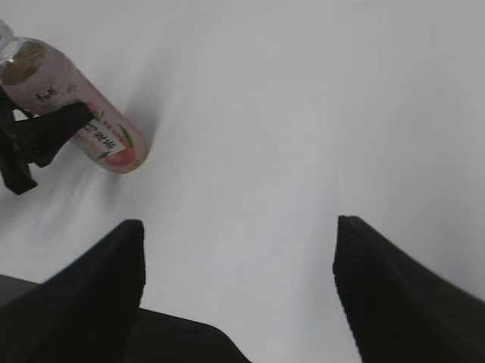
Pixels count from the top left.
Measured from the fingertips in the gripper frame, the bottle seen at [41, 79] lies 16.4 cm left, 1.0 cm up and 22.5 cm forward.
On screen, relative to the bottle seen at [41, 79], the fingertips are lower.
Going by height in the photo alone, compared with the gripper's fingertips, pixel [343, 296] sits lower.
